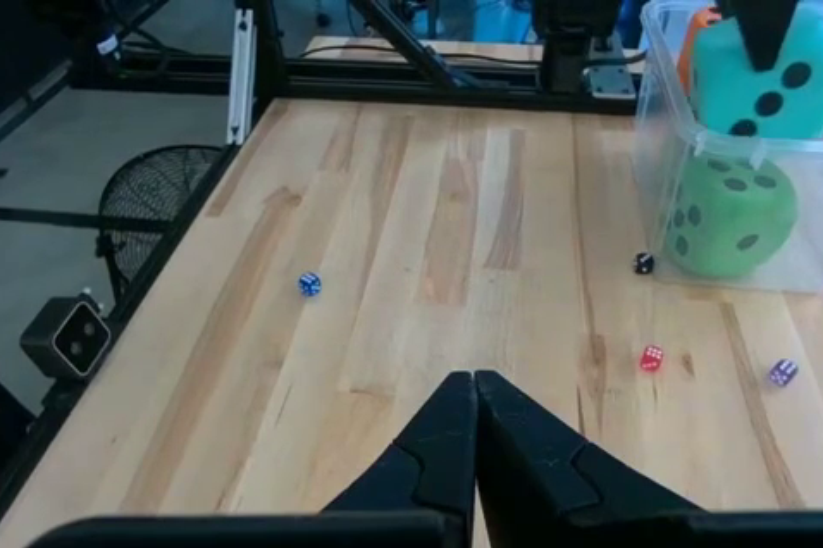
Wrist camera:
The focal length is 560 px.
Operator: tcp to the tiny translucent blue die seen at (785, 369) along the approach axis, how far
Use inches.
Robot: The tiny translucent blue die seen at (785, 369): 10.5 inches.
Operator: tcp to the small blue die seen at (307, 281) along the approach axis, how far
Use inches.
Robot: The small blue die seen at (307, 281): 14.0 inches.
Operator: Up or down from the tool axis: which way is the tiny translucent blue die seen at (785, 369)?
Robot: In gripper coordinates, the vertical direction toward the tiny translucent blue die seen at (785, 369) is down.
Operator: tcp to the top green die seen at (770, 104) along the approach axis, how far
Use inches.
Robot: The top green die seen at (770, 104): 11.7 inches.
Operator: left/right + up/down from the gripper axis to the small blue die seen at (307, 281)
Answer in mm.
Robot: The in-plane displacement from the gripper axis to the small blue die seen at (307, 281) amounts to 114 millimetres left and 93 millimetres down.
